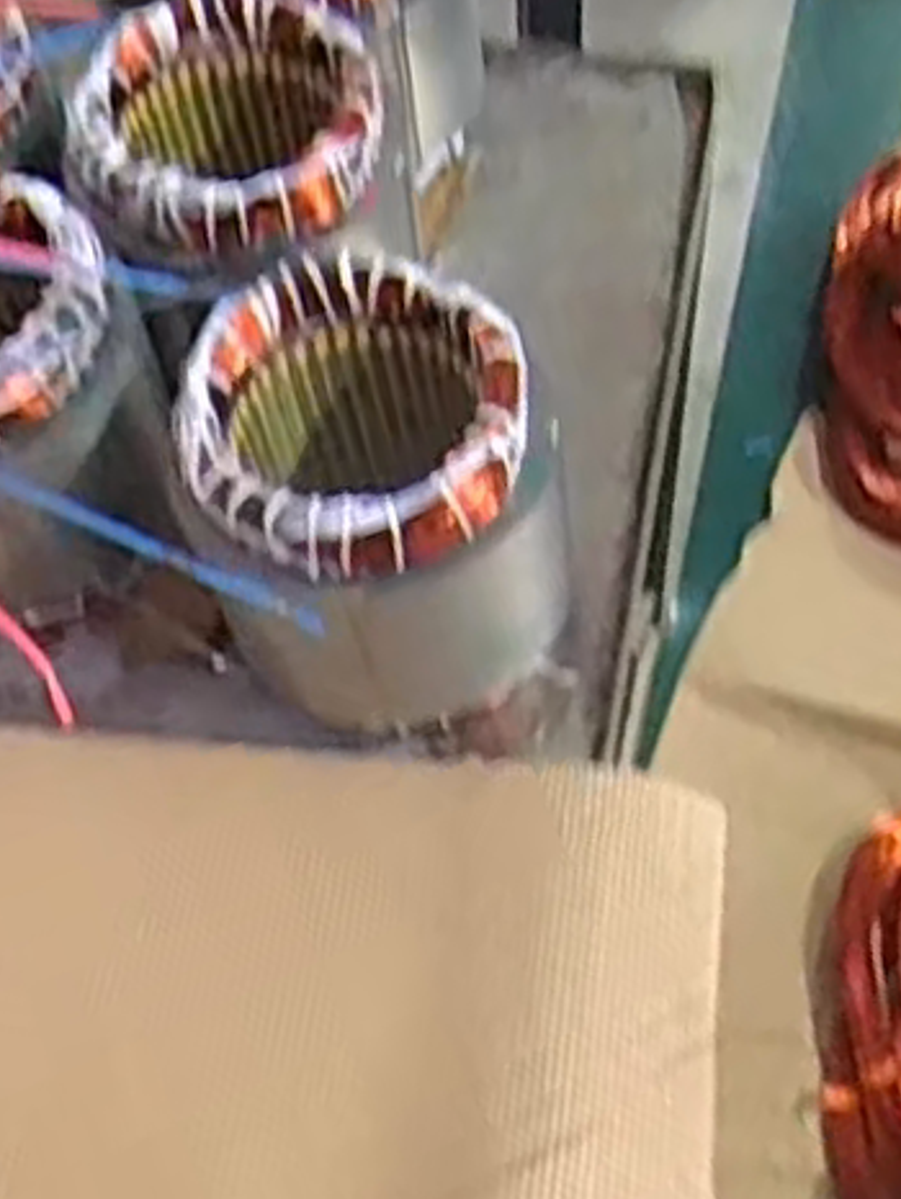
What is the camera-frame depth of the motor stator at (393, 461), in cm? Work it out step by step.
Edge pixels: (368, 248), (368, 735)
Actual span across the view ≈ 20.5 cm
Span in the image = 735 − 248 = 487 px
Focal length ≈ 1630 px
Depth = focal length × actual span / span in the image = 1630 × 20.5 / 487 = 68.6 cm
